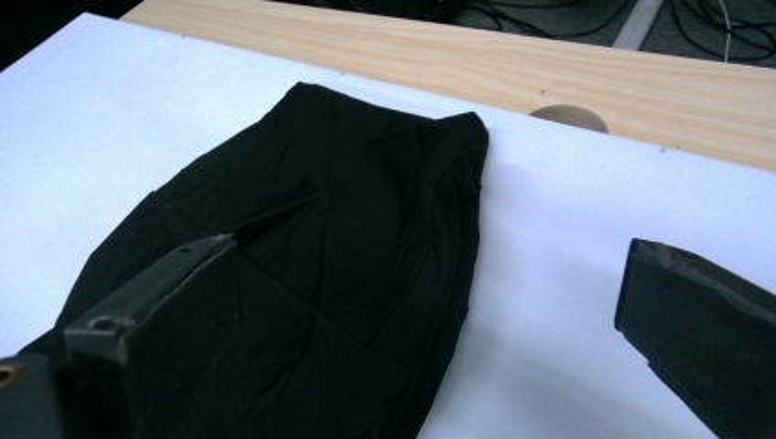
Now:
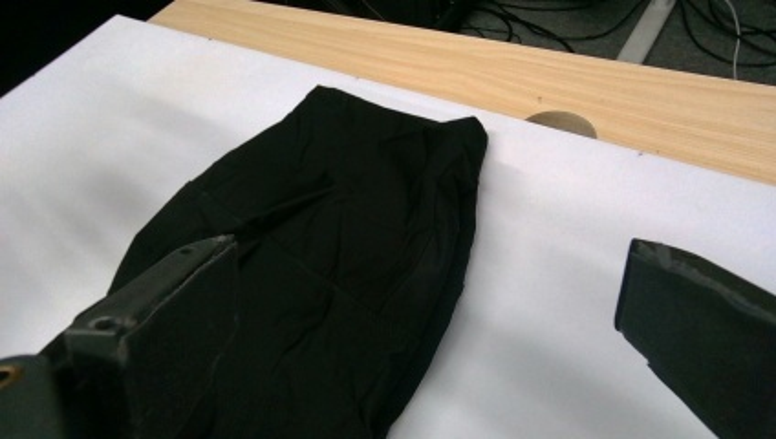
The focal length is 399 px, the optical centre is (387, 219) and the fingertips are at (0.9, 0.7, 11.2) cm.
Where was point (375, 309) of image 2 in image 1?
[365, 341]
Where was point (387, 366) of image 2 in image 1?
[381, 413]
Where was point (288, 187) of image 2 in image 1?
[264, 196]
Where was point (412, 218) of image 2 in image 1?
[407, 229]
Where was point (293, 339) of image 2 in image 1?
[269, 378]
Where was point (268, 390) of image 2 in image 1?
out of view
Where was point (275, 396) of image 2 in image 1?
out of view
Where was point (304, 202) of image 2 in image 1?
[282, 213]
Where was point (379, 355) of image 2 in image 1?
[371, 399]
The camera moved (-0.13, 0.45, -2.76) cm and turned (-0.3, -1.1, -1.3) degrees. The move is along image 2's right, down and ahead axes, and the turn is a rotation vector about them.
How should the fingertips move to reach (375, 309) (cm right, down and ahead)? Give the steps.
Same point in image 1: (365, 341)
Lens distortion: small
With the camera's turn undone = (365, 341) rotated by (0.3, 1.1, 1.3) degrees = (370, 338)
Parallax in y = 338 - 309 = 29 px
Pixels from centre = 338 - 219 = 119 px
Depth = (focal length × move down - pixels from centre × move ahead) / parallax = (399 × 0.45 - 119 × (-2.76)) / 29 = (179.55 - (-328.44)) / 29 = 507.99 / 29 = 17.5 cm
Right of the camera = (x - centre x) × depth / focal length = (375 - 387) × 17.5 / 399 = -0.5 cm
Down from the camera = (y - centre y) × depth / focal length = (309 - 219) × 17.5 / 399 = 3.9 cm
Offset = (right, down, depth) - fingertips = (-0.5, 3.9, 17.5) - (0.9, 0.7, 11.2) = (-1.4, 3.2, 6.3) cm
Would closing now pinch that exact spot? no
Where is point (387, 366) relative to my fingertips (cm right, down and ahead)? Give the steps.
Same point in image 1: (381, 413)
Lens distortion: small
With the camera's turn undone = (381, 413) rotated by (0.3, 1.1, 1.3) degrees = (384, 410)
Parallax in y = 410 - 366 = 44 px
Pixels from centre = 410 - 219 = 191 px
Depth = (focal length × move down - pixels from centre × move ahead) / parallax = (399 × 0.45 - 191 × (-2.76)) / 44 = (179.55 - (-527.16)) / 44 = 706.71 / 44 = 16.1 cm
Right of the camera = (x - centre x) × depth / focal length = (387 - 387) × 16.1 / 399 = 0.0 cm
Down from the camera = (y - centre y) × depth / focal length = (366 - 219) × 16.1 / 399 = 5.9 cm
Offset = (right, down, depth) - fingertips = (0.0, 5.9, 16.1) - (0.9, 0.7, 11.2) = (-0.9, 5.2, 4.9) cm
Would closing now pinch that exact spot? no
